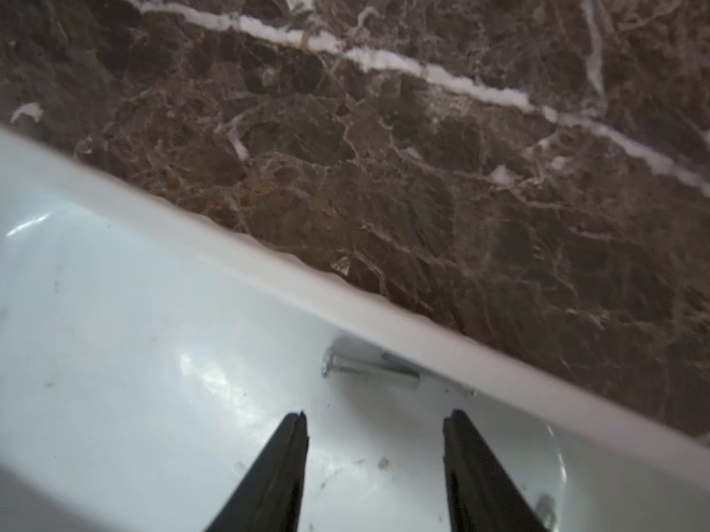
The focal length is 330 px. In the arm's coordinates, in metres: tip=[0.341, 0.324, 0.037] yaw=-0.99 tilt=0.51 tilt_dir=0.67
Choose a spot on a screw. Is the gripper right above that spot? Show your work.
Screw: at (368, 370)
Spot straight below the gripper: (374, 401)
Error right in the picture ≈ -0.002 m
Error up in the picture ≈ 0.011 m
Picture right, in the arm's axes = (cos(yaw), sin(yaw)) = (cos(-0.99), sin(-0.99)) = (0.549, -0.836)
Picture up, in the arm's axes = (-sin(yaw), cos(yaw)) = (0.836, 0.549)
Move = error right × picture right + error up × picture up = -0.002 × (0.549, -0.836) + 0.011 × (0.836, 0.549) = (0.008, 0.008) m
Goal = tip + move = (0.341, 0.324) + (0.008, 0.008) = (0.349, 0.332) m
Distance to move = √(0.008² + 0.008²) = 0.011 m
Lined up (within 0.02 m)? 0.011 < 0.02, so yes
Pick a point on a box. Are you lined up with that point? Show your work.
Box: at (78, 331)
Spot straight below the gripper: (374, 401)
Error right in the picture ≈ -0.108 m
Error up in the picture ≈ 0.022 m
Picture right, in the arm's axes = (cos(yaw), sin(yaw)) = (cos(-0.99), sin(-0.99)) = (0.549, -0.836)
Picture up, in the arm's axes = (-sin(yaw), cos(yaw)) = (0.836, 0.549)
Move = error right × picture right + error up × picture up = -0.108 × (0.549, -0.836) + 0.022 × (0.836, 0.549) = (-0.041, 0.102) m
Goal = tip + move = (0.341, 0.324) + (-0.041, 0.102) = (0.300, 0.426) m
Distance to move = √((-0.041)² + 0.102²) = 0.110 m
Lined up (within 0.02 m)? 0.110 ≥ 0.02, so no
